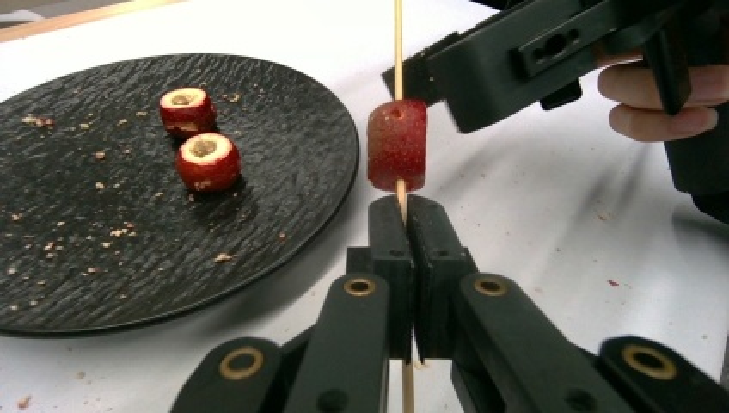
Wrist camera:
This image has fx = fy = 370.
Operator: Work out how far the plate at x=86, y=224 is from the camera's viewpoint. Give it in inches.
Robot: The camera is 6.7 in from the plate at x=86, y=224.
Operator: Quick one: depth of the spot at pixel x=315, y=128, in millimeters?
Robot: That's 221 mm.
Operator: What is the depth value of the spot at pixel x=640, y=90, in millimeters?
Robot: Estimated at 152 mm.
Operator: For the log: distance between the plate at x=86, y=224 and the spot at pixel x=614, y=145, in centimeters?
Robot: It's about 31.6 cm.
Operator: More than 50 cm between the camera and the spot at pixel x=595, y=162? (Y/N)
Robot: N
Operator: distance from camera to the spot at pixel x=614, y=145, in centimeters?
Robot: It's 25.5 cm away.
